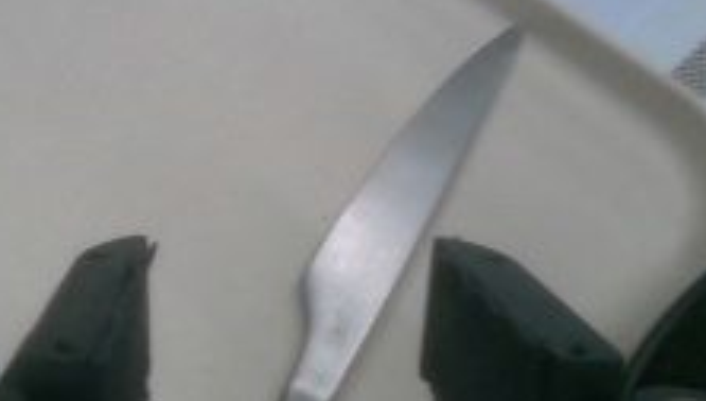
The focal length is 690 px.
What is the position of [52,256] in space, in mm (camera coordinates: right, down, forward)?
(-80, 15, 175)

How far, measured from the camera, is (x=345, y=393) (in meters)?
0.165

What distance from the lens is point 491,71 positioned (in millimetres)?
203

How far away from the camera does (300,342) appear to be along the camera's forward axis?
0.553 ft

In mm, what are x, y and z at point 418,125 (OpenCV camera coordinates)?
(17, -20, 194)

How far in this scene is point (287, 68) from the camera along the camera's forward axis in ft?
0.667

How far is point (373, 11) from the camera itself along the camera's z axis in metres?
0.214

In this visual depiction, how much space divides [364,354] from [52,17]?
14.1 centimetres

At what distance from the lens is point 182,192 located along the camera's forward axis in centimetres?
18.5

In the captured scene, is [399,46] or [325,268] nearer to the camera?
[325,268]

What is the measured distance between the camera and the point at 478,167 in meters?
0.192

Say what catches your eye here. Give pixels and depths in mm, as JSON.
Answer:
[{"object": "knife", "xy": [348, 275], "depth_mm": 175}]

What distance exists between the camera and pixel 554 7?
0.676ft

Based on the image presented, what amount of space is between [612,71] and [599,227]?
0.145ft

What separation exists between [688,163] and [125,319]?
16.0 centimetres

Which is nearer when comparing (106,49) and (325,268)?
(325,268)

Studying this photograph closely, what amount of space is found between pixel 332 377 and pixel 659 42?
0.136 metres
